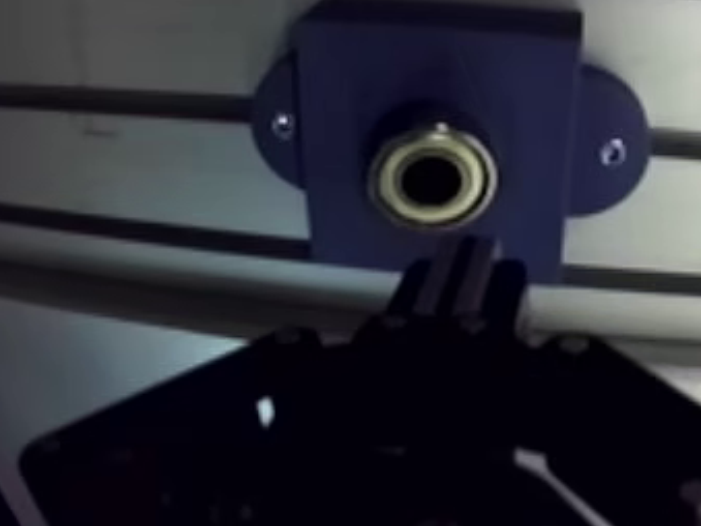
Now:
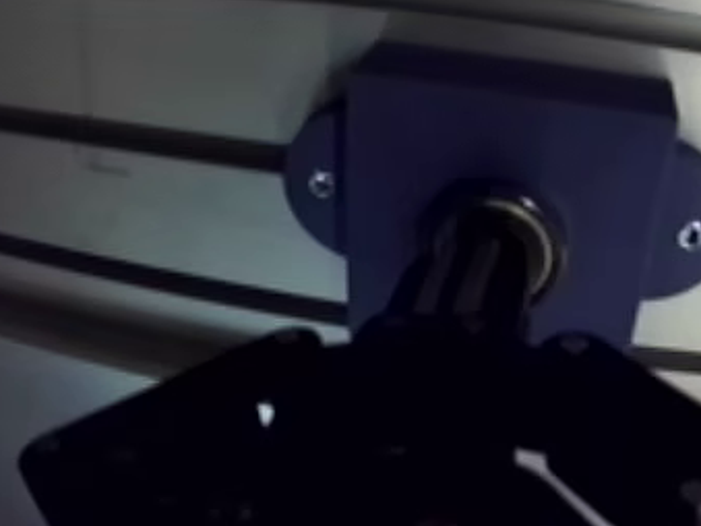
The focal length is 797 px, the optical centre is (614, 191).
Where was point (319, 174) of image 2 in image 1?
[281, 117]
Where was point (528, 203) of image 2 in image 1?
[461, 132]
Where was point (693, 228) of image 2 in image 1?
[615, 147]
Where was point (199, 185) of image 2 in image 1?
[180, 140]
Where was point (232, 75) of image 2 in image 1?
[205, 38]
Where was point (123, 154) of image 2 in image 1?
[112, 118]
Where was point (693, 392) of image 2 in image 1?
[638, 310]
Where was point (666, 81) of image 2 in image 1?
[579, 14]
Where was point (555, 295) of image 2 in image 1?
[491, 210]
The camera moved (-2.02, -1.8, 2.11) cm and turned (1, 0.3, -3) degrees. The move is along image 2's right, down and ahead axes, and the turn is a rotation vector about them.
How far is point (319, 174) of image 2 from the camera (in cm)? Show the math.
Same point in image 1: (281, 117)
Lens distortion: too large to triangulate
Estimated depth ≈ 19.6 cm
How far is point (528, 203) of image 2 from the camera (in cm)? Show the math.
Same point in image 1: (461, 132)
Lens distortion: small
Corrected for the turn = (461, 132) rotated by (-1, -0.3, 3) degrees = (460, 138)
Shift in x = 460 − 528 = -68 px
Pixels from centre = 460 − 614 = -154 px
Depth = (focal length × move right − pixels from centre × move ahead) ÷ shift = (797 × (-2.02) − (-154) × 2.11) ÷ (-68) = (-1609.94 − (-324.94)) ÷ (-68) = -1285 ÷ (-68) = 18.9 cm
